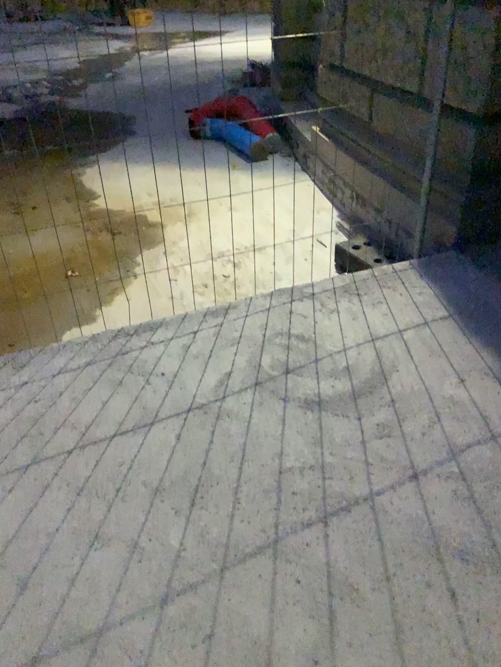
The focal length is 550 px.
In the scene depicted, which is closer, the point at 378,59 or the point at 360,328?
the point at 360,328

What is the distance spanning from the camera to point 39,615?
140 cm

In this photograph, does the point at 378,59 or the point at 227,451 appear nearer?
the point at 227,451

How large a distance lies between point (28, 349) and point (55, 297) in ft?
1.65

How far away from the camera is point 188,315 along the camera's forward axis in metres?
2.56

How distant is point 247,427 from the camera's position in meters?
1.90

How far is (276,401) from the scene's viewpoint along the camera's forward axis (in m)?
2.00

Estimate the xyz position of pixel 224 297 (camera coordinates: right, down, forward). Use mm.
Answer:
(-140, -164, 3109)

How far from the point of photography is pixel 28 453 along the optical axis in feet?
6.10

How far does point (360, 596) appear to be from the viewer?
1387 millimetres

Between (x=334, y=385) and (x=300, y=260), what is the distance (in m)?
1.60

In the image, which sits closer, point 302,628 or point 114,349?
point 302,628

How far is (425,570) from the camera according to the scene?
1.43 meters

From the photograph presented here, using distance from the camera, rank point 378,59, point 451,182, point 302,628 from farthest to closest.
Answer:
point 378,59, point 451,182, point 302,628

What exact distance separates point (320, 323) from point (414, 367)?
46 centimetres

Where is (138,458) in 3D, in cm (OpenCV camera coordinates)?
(-36, 43, 181)

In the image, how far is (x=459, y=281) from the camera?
2619 millimetres

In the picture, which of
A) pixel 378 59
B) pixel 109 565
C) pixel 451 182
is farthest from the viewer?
pixel 378 59

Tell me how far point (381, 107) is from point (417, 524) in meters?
2.67

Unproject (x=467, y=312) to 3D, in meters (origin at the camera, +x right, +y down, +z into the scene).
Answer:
(0.94, -0.06, 2.38)

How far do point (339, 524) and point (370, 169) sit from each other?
2.66 meters

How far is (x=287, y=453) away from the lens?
1.79 meters

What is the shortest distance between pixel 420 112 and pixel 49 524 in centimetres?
263
